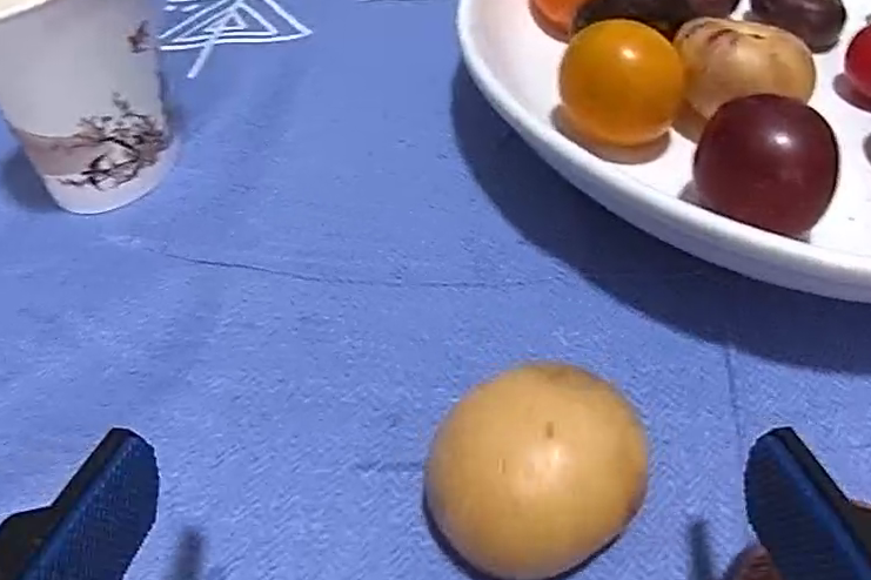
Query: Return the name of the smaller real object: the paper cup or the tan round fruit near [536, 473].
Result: the tan round fruit
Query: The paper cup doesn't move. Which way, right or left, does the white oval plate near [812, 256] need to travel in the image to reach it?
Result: left
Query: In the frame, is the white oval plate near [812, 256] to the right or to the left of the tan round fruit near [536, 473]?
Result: right
